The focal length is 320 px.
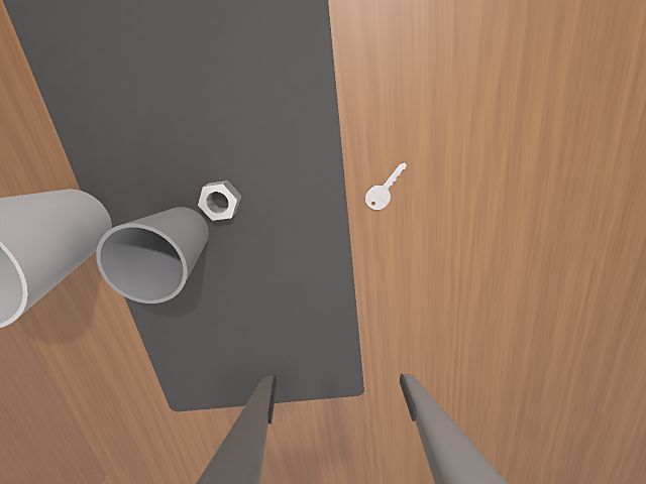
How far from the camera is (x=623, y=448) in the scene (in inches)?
17.25

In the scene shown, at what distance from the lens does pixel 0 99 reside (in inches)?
10.77

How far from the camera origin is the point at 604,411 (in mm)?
412

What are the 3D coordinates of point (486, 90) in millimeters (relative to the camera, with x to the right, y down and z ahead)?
(139, -130, 271)

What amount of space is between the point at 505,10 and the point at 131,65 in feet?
1.000

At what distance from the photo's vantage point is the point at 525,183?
0.986 ft

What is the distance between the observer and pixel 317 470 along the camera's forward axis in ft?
1.495

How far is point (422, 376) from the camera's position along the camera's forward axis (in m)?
0.390

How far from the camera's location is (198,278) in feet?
1.111

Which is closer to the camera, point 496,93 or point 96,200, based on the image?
point 496,93

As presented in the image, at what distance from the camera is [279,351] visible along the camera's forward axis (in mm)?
375

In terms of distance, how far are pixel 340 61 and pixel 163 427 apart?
0.485 metres

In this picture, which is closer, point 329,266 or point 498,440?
point 329,266

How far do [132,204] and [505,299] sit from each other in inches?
15.77

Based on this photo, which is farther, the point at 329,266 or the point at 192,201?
the point at 329,266

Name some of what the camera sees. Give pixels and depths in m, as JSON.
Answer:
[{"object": "cup", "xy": [150, 255], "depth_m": 0.293}, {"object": "nut", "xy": [212, 207], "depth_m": 0.300}, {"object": "key", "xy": [382, 191], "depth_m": 0.300}]

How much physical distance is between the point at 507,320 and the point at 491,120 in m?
0.220

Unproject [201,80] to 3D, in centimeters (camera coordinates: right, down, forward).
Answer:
(-10.3, -13.7, 26.8)
